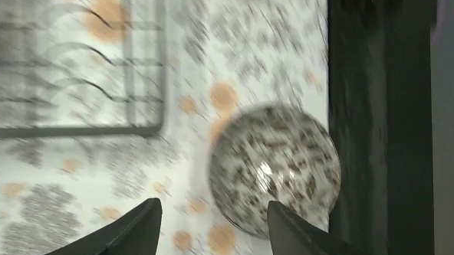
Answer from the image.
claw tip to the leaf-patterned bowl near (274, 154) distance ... 6.8 inches
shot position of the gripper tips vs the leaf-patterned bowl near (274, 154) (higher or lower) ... lower
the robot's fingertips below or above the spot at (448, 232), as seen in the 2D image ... above
